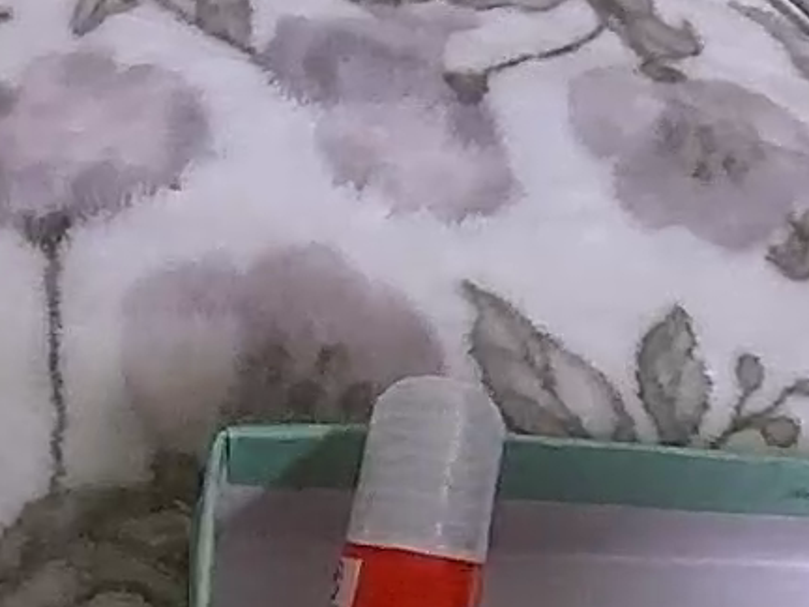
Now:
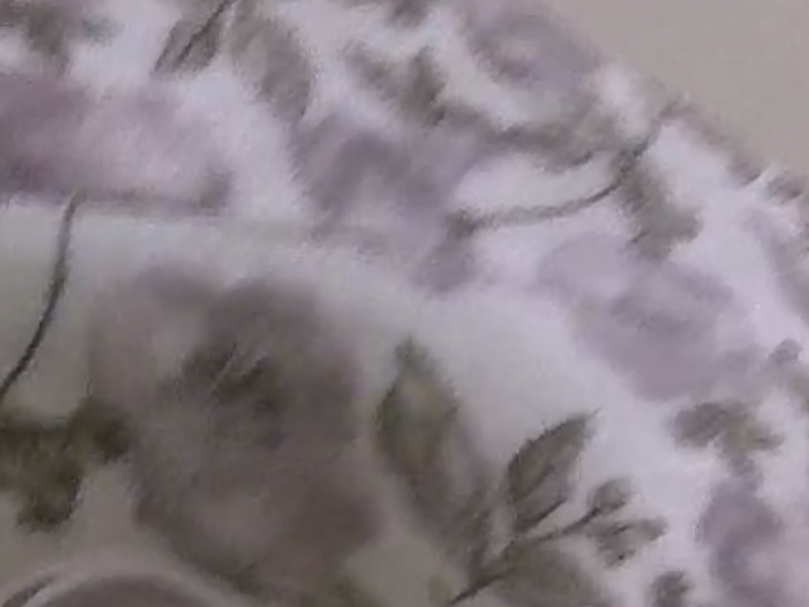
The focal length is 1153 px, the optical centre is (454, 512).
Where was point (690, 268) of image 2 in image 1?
out of view
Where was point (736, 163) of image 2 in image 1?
out of view
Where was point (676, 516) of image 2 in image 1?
out of view
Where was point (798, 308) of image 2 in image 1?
out of view
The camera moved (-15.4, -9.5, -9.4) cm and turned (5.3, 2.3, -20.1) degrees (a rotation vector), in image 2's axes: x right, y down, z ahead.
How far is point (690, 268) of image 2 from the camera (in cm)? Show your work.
Same point in image 1: out of view, so can't triangulate
Depth ~ 32.7 cm
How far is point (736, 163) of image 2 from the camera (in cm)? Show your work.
Same point in image 1: out of view, so can't triangulate
Depth ~ 36.2 cm
